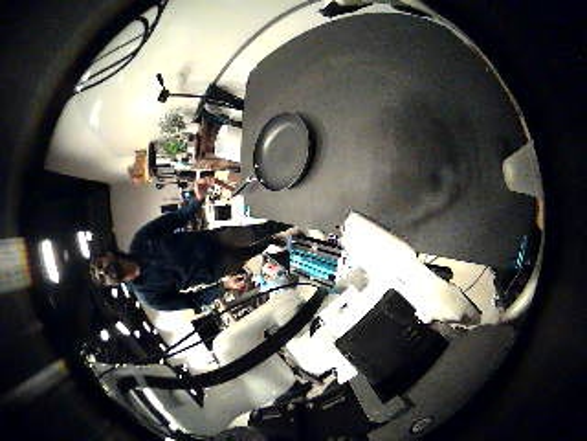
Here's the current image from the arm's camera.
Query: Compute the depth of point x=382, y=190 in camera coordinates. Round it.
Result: Close to 29 centimeters.
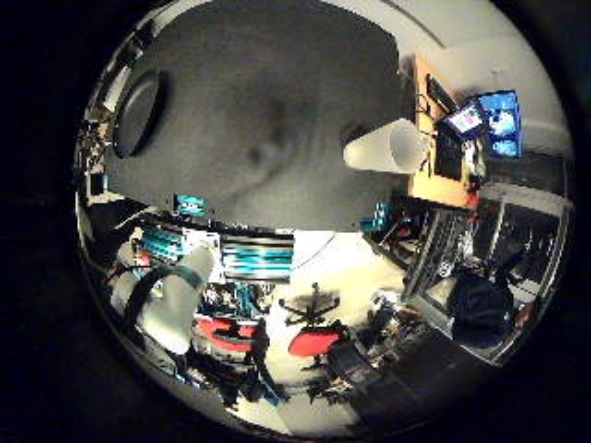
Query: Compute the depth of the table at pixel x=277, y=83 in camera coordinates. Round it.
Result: Close to 28 centimeters.
